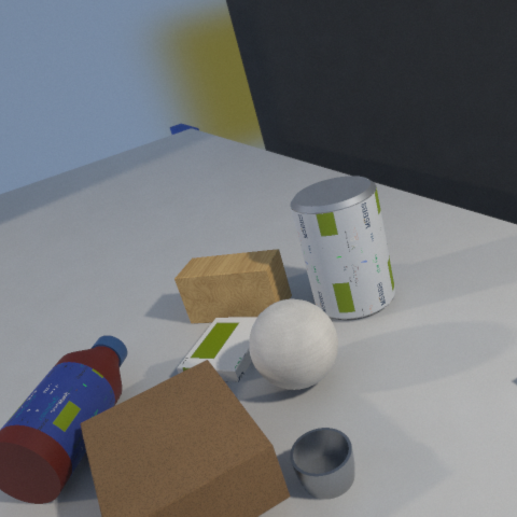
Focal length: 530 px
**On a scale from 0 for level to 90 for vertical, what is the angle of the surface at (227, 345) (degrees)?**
About 0°.

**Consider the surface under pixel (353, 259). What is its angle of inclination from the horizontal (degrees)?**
About 90°.

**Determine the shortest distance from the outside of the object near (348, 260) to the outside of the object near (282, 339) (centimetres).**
About 4.3 cm.

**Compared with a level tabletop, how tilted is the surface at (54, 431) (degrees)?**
About 53°.

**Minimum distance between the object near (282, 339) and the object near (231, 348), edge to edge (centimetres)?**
About 2.4 cm.

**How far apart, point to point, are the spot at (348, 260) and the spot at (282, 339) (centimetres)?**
About 10.5 cm.

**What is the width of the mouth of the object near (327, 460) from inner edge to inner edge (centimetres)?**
About 3.3 cm.

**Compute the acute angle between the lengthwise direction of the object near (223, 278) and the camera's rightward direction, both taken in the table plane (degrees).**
About 18°.

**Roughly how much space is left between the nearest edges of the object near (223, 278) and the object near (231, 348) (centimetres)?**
About 0.9 cm.

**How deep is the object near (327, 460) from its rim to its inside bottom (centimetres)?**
About 1.9 cm.

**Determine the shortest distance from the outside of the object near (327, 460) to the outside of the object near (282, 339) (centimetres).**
About 4.7 cm.

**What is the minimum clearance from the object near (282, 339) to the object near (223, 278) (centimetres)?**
About 6.1 cm.

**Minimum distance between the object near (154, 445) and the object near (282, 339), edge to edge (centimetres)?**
About 2.8 cm.

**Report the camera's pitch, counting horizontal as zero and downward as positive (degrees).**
About 24°.

